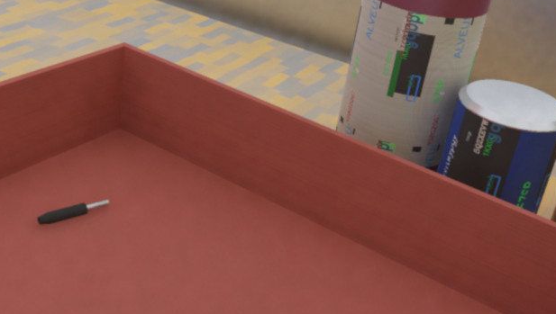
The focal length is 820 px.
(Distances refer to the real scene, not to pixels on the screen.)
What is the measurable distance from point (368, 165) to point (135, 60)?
207 millimetres

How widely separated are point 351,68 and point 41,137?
0.759ft

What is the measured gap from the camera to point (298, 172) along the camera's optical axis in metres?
0.576

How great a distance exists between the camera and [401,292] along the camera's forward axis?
52.5 centimetres

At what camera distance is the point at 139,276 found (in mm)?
500

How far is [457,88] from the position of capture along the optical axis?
1.896 feet

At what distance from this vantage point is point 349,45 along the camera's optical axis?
89.9 cm

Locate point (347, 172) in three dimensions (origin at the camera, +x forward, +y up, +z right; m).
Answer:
(0.553, -0.010, 0.047)

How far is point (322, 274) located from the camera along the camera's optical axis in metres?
0.529

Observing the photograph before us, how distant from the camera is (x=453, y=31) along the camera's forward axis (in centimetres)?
54.8

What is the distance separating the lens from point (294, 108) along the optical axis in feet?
2.475

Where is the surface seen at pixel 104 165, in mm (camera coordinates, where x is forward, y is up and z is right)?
(611, -6, -130)

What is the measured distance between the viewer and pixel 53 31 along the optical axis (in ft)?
2.737

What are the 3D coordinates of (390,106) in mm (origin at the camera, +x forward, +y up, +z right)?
(575, 35, 79)
